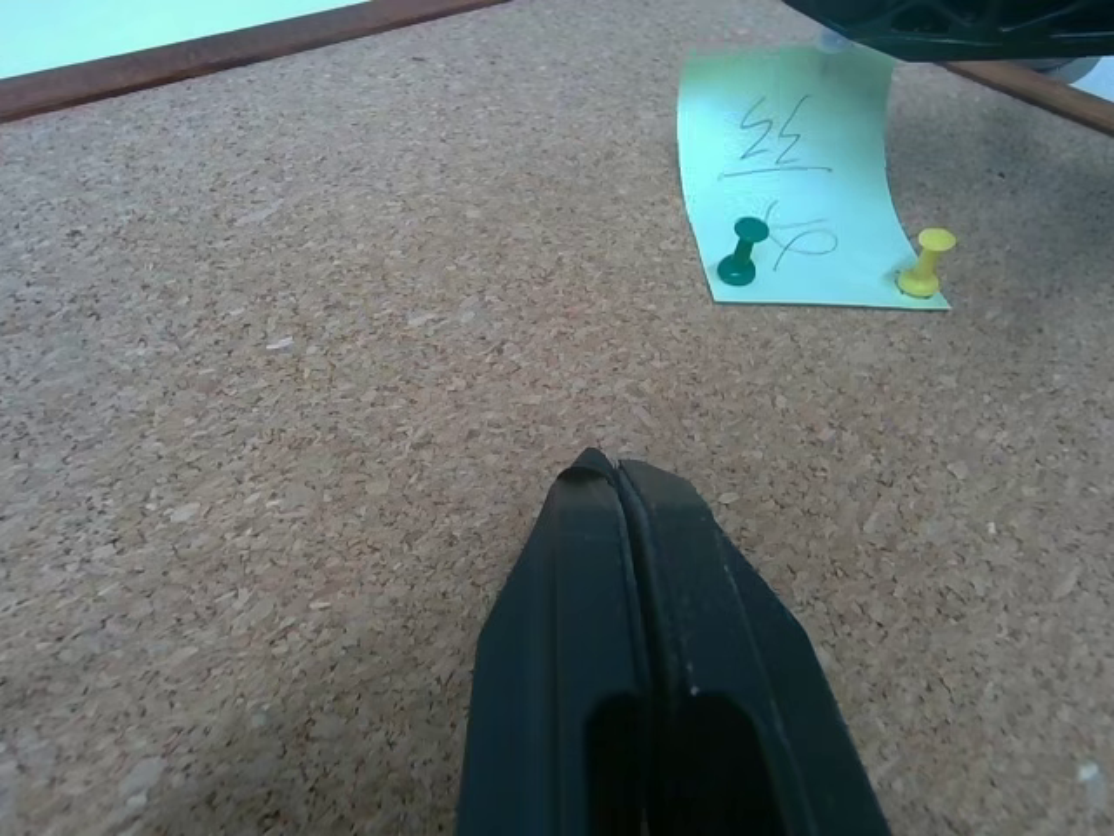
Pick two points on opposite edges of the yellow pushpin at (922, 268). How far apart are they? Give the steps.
Actual size ≈ 1.4 cm
Edges: (913, 297), (936, 229)
Apparent size = √((936 − 913)² + (297 − 229)²) = 72 px
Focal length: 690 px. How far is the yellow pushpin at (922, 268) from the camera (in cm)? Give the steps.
Depth = focal length × actual size ÷ apparent size = 690 × 1.4 ÷ 72 = 13.4 cm
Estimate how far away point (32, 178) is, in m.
0.151
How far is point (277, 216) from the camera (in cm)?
14.8
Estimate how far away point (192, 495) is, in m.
0.103
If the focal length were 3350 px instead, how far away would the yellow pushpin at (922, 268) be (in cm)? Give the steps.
Depth = focal length × actual size ÷ apparent size = 3350 × 1.4 ÷ 72 = 65.1 cm
